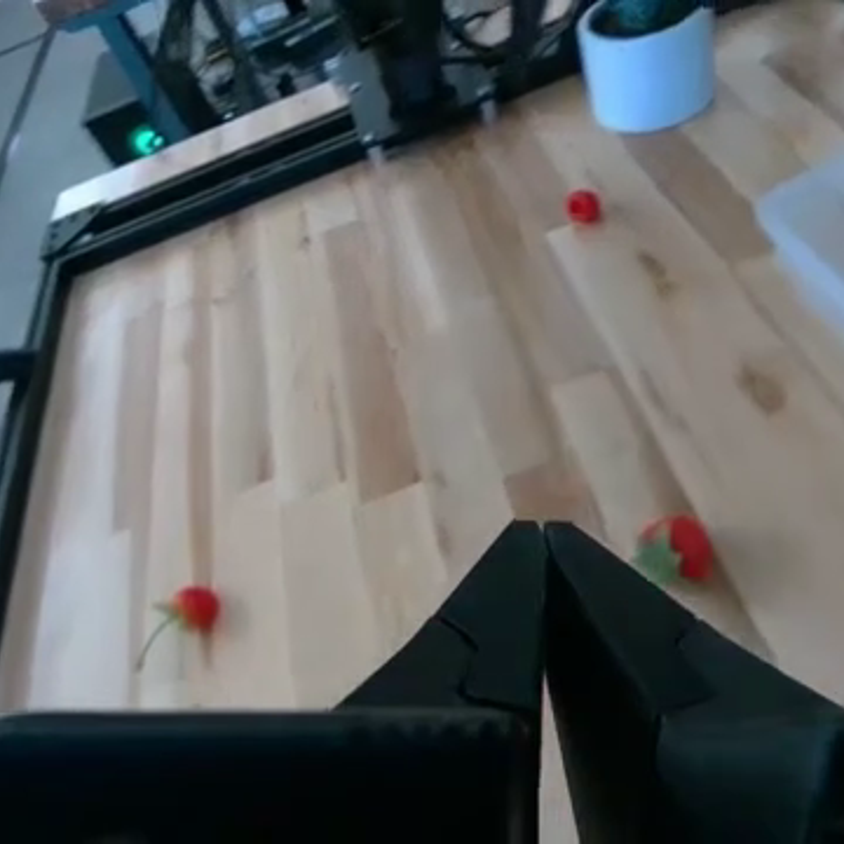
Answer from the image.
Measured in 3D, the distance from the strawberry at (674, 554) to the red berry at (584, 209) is 29 cm.
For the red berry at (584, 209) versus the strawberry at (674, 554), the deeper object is the red berry.
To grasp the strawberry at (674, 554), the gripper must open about 3 cm.
